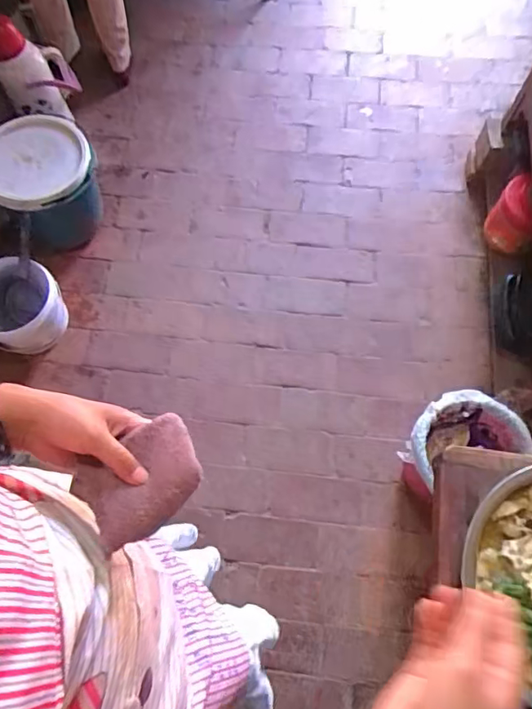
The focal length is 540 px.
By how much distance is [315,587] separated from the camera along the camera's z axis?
1.37 m

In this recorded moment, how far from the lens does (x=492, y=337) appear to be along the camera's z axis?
1629 mm

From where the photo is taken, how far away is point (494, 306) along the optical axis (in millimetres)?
1611

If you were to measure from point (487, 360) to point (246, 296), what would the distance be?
0.74 metres

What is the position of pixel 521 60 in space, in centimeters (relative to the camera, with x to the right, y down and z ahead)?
(92.0, -105.7, 199.0)

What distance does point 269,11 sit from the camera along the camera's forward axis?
6.880 ft

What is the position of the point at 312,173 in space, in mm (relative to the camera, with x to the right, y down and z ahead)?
(156, -615, 1849)

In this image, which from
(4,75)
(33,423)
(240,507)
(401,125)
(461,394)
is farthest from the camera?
(401,125)

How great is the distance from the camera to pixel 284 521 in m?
1.41

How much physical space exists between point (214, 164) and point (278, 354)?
2.340ft

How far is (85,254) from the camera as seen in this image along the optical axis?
170.0 centimetres

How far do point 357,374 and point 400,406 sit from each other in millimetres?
147

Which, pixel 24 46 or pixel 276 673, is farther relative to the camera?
pixel 24 46

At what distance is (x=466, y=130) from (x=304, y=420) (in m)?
1.18

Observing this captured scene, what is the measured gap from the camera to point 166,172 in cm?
179.3

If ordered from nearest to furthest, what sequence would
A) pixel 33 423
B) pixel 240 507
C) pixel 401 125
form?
pixel 33 423, pixel 240 507, pixel 401 125

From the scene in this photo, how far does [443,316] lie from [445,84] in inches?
36.60

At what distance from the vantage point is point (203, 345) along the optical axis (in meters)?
1.59

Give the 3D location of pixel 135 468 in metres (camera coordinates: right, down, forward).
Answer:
(-0.113, 0.099, 0.462)

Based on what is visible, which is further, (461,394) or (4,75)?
(4,75)

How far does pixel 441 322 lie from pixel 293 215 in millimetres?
573

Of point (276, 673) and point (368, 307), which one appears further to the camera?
point (368, 307)

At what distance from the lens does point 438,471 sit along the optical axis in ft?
2.57
